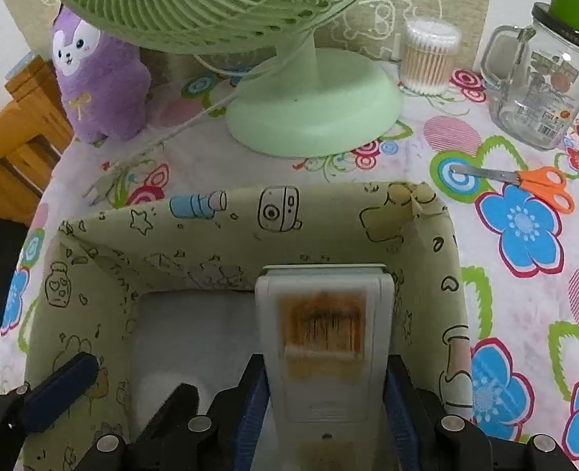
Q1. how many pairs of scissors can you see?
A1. there's one pair of scissors.

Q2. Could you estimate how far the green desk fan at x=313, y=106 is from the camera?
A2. approximately 0.266 m

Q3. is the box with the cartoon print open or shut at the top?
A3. open

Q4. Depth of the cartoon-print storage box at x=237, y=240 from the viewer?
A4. approximately 0.142 m

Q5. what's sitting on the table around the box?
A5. a fan, a purple toy, a tub of cotton swabs, a glass jar and scissors

